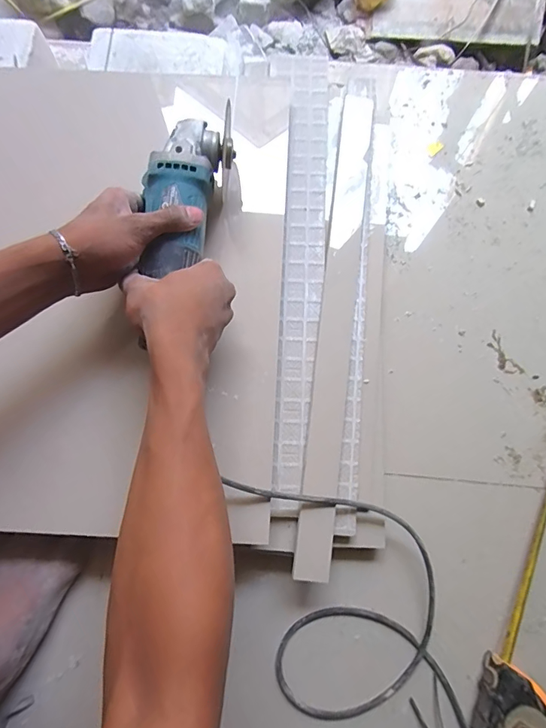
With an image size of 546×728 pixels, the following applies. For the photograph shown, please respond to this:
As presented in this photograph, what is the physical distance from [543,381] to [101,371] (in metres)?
0.543

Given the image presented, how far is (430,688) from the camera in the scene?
0.471 meters

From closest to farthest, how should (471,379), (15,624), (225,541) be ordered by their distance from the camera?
(225,541)
(15,624)
(471,379)

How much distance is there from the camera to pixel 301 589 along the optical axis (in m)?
0.495

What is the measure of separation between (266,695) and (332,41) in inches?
38.82

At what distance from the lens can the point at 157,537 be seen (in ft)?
0.933

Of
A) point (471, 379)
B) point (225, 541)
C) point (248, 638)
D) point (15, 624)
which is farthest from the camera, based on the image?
point (471, 379)

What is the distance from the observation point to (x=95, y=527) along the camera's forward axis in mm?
433

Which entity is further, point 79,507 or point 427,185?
point 427,185

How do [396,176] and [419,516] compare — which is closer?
[419,516]

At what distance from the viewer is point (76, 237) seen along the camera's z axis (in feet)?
1.202

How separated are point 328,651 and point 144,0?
3.474 ft

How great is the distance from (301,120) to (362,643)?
0.646m

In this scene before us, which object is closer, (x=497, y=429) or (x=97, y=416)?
(x=97, y=416)

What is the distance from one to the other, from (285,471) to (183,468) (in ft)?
0.636

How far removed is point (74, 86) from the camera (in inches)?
22.24

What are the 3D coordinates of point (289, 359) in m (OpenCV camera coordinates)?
(0.019, -0.005, 0.497)

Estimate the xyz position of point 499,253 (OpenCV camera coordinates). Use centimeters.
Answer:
(30.9, -15.1, 57.3)

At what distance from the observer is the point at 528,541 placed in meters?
0.490

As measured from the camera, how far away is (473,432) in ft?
1.746

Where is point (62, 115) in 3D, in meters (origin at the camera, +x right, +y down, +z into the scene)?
(-0.307, -0.363, 0.615)

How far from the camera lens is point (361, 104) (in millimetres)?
564

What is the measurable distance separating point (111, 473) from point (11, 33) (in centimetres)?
58.2
